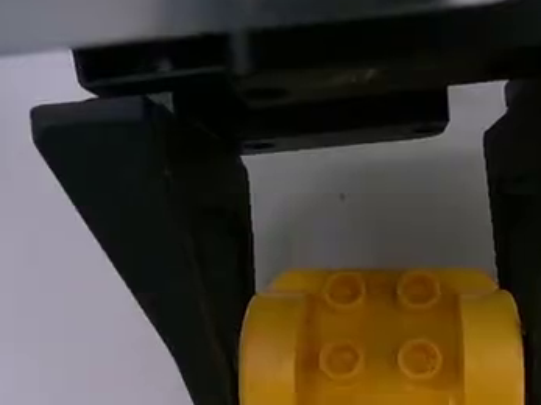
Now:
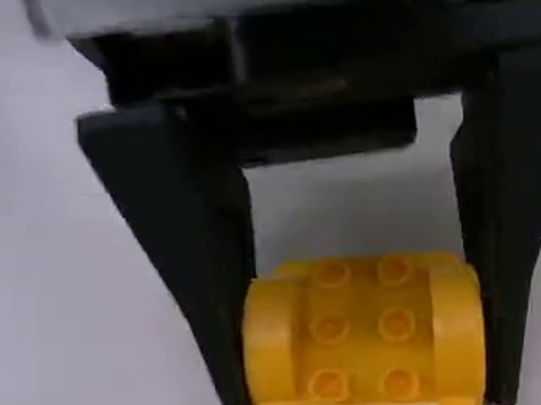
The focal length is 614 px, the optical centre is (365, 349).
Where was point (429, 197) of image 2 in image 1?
[455, 185]
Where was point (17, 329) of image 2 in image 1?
out of view
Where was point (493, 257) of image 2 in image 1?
out of view
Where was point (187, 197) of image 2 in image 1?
[167, 214]
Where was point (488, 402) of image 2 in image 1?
out of view
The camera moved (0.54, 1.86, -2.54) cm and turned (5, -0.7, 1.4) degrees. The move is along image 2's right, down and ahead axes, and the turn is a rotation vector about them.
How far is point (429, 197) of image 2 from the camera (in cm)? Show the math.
Same point in image 1: (455, 185)
Lens distortion: small
Corrected for the turn = (455, 185) rotated by (-5, 0.7, -1.4) degrees = (458, 239)
Shift in y = 239 − 197 = 42 px
Pixels from centre = 239 − 349 = -110 px
Depth = (focal length × move down − pixels from centre × move ahead) ÷ shift = (614 × 1.86 − (-110) × (-2.54)) ÷ 42 = (1142.04 − 279.4) ÷ 42 = 862.64 ÷ 42 = 20.5 cm
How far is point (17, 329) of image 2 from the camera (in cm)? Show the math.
Same point in image 1: out of view, so can't triangulate
Depth ≈ 19.3 cm
